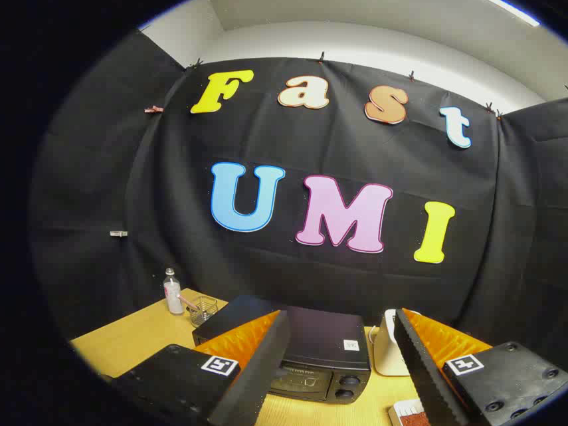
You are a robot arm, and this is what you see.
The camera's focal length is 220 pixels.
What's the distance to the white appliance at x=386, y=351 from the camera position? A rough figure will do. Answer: 37 cm
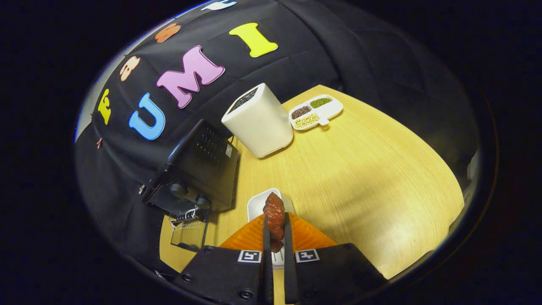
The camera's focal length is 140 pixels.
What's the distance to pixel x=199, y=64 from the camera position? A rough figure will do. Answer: 47 cm
